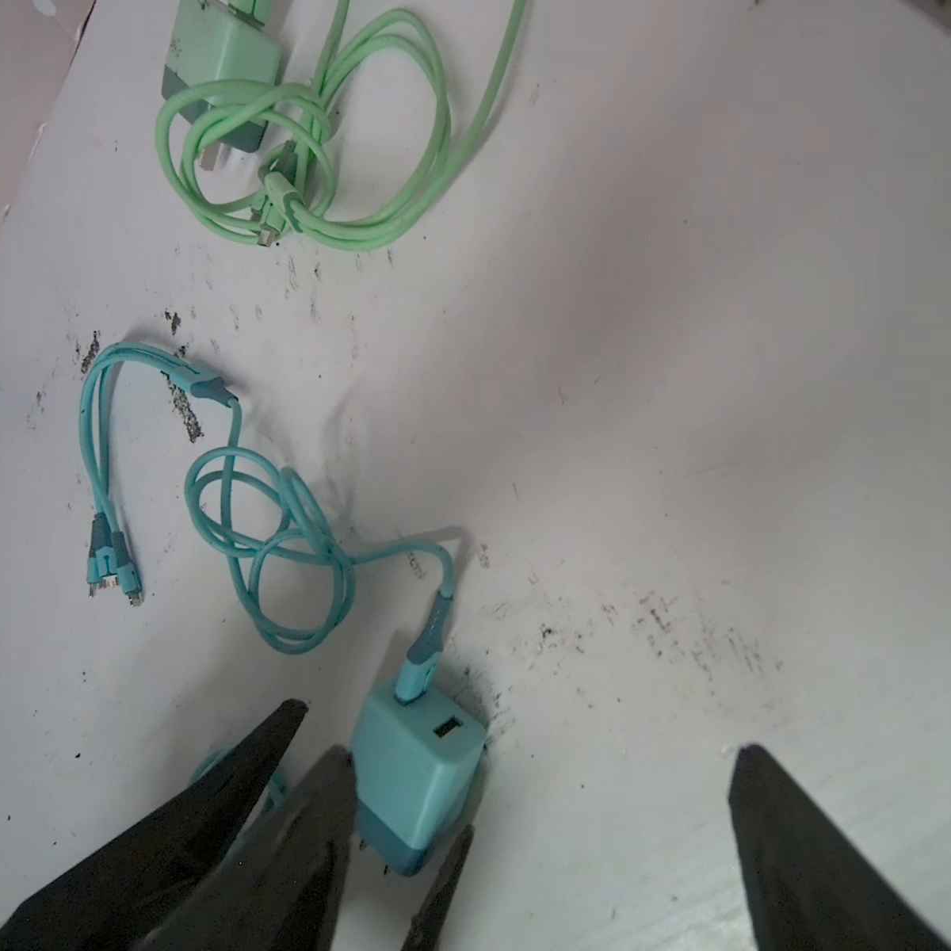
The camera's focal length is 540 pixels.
- Along the gripper's pointing direction, how far is the fingertip plane from the teal plug at (x=219, y=44)? Report lengths in centimetres.
= 20.3
- You're looking through the wrist camera. How would you move to aim straight at the teal plug at (x=219, y=44)? Report lengths in centimetres. Use signs: + is right and down.
= [-12.9, -13.3]
- What's the spacing between the jaw tips and the teal adapter at (x=415, y=747)? Report lengths in centimetres.
= 9.5
